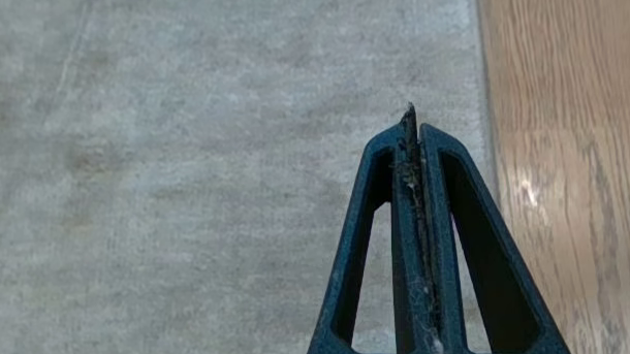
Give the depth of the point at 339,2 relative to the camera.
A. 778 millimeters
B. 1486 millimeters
A. 778 millimeters

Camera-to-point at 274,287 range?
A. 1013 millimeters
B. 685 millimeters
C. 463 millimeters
B. 685 millimeters

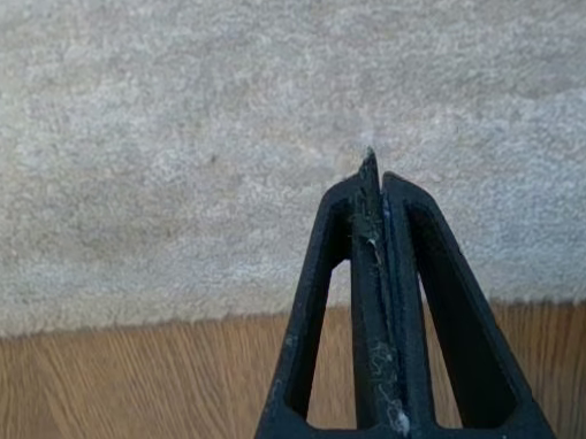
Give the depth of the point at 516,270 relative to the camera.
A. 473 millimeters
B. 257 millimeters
A. 473 millimeters

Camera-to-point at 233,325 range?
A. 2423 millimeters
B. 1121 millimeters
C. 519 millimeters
C. 519 millimeters

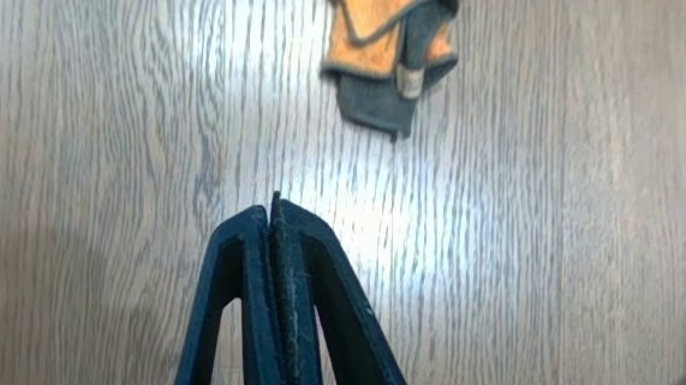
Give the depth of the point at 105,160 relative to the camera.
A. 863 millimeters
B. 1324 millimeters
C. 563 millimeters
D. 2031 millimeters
C. 563 millimeters

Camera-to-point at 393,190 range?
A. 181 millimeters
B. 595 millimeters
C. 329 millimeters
B. 595 millimeters

